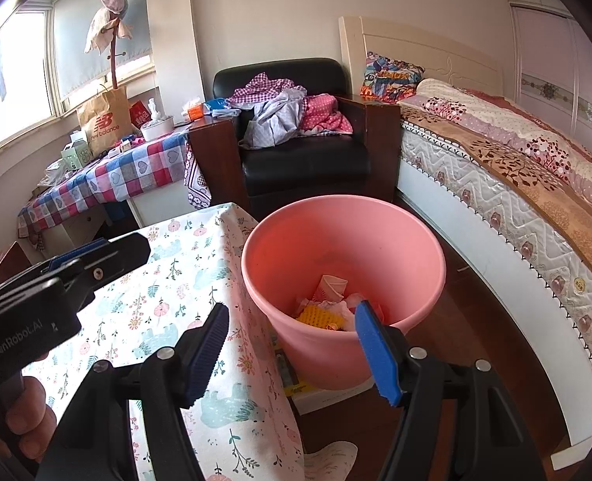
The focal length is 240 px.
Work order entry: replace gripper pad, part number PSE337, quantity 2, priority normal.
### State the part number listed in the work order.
PSE337

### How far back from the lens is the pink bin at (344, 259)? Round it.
About 40 centimeters

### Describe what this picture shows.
A black gripper reaches toward a pink bin holding a few small items, in a bedroom with a bed, a dark armchair heaped with clothes, and cloth-covered tables.

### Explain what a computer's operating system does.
It manages the computer's hardware and lets programs run and share its resources.

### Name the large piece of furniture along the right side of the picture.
It is a bed with a light-colored frame and patterned bedding.

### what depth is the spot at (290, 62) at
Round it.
About 117 centimeters

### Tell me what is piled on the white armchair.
The armchair is black; clothes are piled on it.

